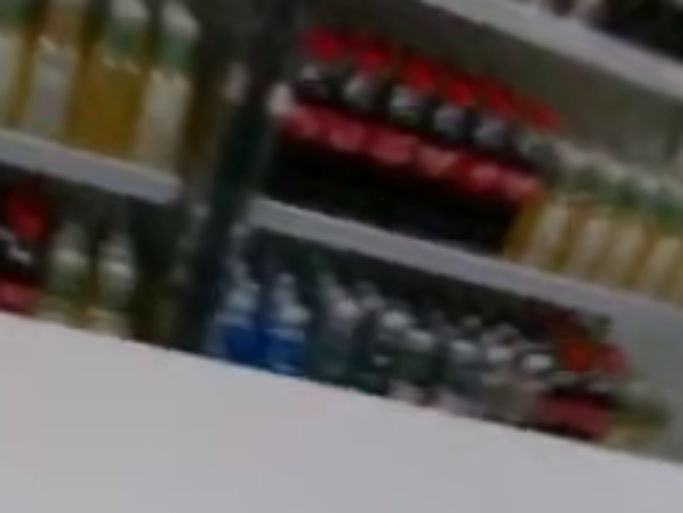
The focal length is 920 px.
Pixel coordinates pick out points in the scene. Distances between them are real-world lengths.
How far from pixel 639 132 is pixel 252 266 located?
824 mm

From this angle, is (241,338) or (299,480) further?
(241,338)

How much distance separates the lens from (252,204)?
122.3 centimetres

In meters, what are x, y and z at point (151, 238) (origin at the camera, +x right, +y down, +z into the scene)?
(-0.269, -0.023, 1.306)

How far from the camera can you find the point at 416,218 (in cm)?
142.3

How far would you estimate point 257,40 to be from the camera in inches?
45.55

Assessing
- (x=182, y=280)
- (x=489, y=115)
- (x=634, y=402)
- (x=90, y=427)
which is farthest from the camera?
(x=634, y=402)

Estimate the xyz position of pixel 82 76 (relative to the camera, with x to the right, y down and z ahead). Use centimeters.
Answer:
(-34.0, -23.2, 122.3)

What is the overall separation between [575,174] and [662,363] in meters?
0.533

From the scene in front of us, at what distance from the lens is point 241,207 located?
121.8 centimetres

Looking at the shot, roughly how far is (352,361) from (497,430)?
0.804 metres

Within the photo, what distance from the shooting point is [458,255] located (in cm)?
141.7

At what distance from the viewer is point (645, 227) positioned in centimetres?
151.7

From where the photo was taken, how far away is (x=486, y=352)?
1529 mm

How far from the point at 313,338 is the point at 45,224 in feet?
1.417

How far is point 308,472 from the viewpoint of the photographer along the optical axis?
0.500 m

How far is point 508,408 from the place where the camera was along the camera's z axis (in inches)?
60.56

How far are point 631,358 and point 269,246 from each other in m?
0.791

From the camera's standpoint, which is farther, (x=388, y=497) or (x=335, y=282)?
(x=335, y=282)

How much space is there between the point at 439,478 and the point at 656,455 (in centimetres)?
123.2

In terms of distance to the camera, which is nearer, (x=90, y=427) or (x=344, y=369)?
(x=90, y=427)

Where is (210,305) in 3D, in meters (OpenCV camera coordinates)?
(-0.181, 0.069, 1.266)

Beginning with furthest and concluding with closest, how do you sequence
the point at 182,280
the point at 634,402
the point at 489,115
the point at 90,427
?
the point at 634,402 → the point at 489,115 → the point at 182,280 → the point at 90,427
